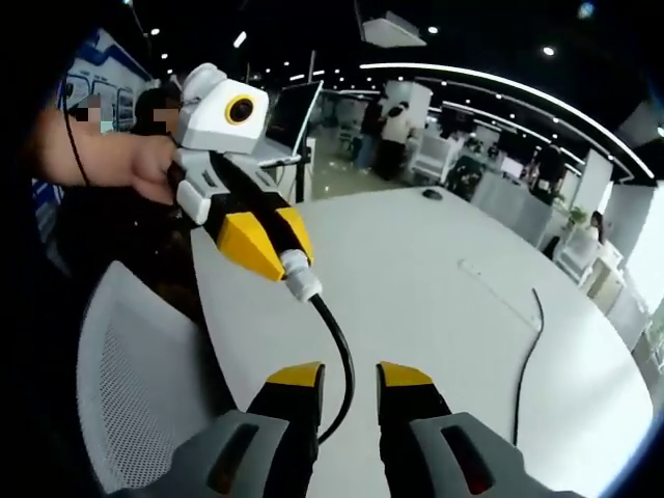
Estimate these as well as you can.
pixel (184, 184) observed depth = 0.115 metres
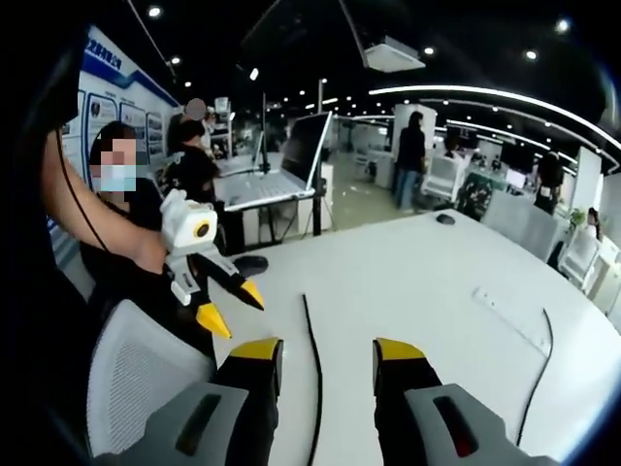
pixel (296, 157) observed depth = 0.678 metres
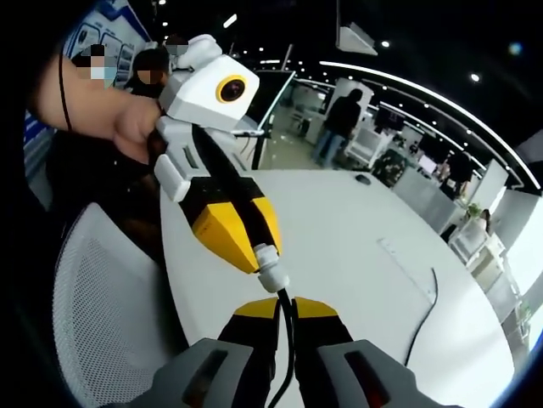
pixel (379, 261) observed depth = 0.450 metres
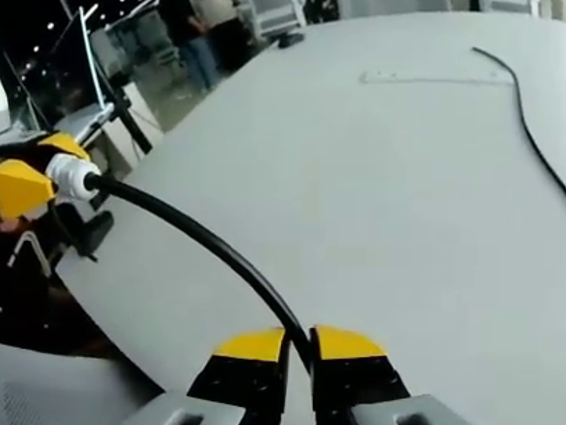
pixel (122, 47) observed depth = 4.023 metres
